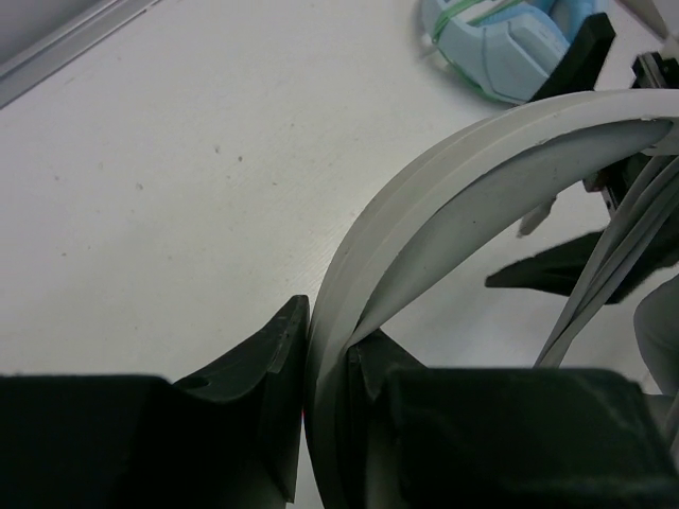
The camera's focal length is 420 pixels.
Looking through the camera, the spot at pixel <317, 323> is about 0.105 m away.
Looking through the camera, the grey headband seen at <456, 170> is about 0.095 m away.
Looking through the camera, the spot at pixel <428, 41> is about 0.514 m away.
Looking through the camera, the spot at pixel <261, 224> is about 0.438 m away.
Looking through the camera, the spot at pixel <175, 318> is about 0.407 m away.
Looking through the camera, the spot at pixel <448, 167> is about 0.098 m away.
